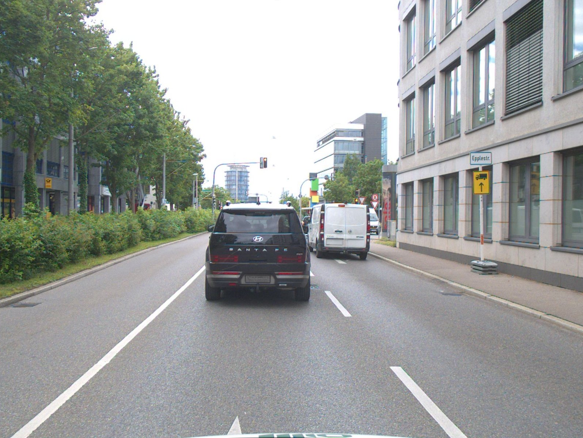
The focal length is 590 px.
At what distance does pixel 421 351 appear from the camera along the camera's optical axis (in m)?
6.91

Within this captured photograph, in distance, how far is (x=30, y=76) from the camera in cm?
2731

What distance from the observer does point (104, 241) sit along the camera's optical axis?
66.5 feet

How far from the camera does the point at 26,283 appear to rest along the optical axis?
12.5 meters

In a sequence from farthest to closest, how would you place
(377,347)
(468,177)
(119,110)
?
(119,110) > (468,177) > (377,347)

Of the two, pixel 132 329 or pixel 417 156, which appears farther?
pixel 417 156

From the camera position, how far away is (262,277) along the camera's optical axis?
953 cm

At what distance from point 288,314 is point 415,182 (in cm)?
1597

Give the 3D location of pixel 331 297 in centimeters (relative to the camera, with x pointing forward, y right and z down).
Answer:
(1126, 75, 142)

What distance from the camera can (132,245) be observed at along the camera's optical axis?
24.4m

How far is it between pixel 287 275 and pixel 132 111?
3527cm

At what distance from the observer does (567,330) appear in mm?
8367

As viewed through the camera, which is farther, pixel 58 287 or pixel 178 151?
pixel 178 151

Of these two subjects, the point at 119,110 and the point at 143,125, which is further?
the point at 143,125

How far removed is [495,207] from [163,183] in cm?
5615

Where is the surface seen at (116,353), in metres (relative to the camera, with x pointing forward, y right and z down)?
(6.63, -1.99, 1.45)

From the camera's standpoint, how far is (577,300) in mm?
10726

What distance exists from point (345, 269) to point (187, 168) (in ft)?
203

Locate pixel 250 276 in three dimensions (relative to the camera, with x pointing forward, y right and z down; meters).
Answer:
(9.62, -0.68, 0.89)

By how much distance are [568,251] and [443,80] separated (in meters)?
10.1

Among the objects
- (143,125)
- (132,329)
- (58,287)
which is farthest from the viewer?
(143,125)

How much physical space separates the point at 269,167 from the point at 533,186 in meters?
39.0

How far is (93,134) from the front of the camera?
127ft
